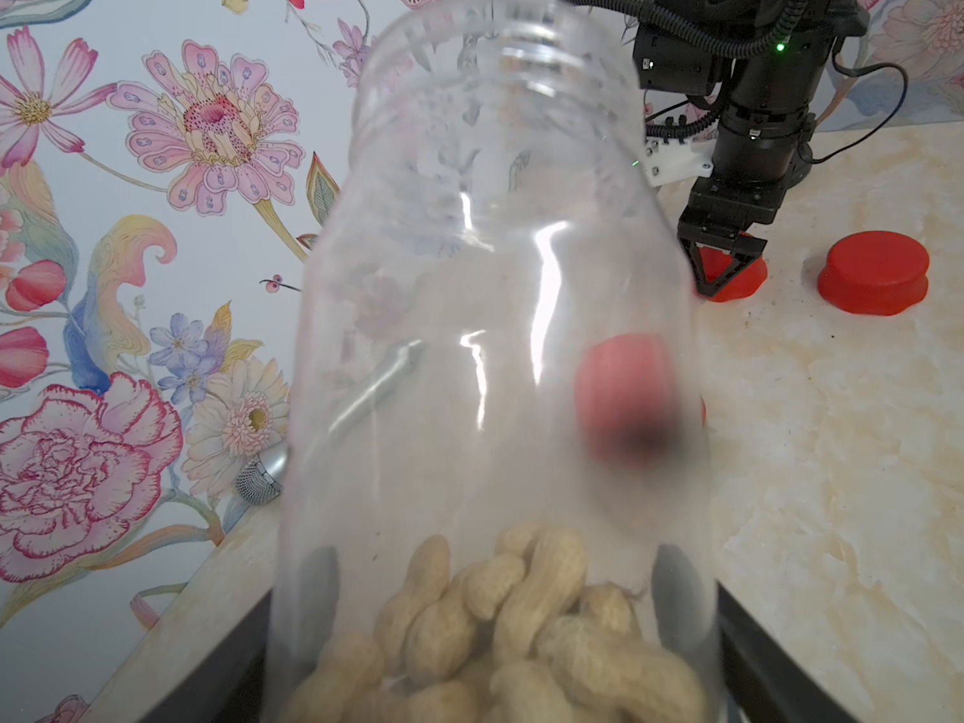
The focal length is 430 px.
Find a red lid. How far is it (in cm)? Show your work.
Position in the image: (871, 281)
Endpoints: (871, 313), (876, 231)
Apparent span = √((876 - 871)² + (313 - 231)²) = 82 px
Real span ≈ 7.0 cm
Distance from the camera = focal length · real span / apparent span = 430 · 7.0 / 82 = 36.7 cm
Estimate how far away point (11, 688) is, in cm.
34.8
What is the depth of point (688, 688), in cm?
6.8
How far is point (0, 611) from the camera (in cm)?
33.7
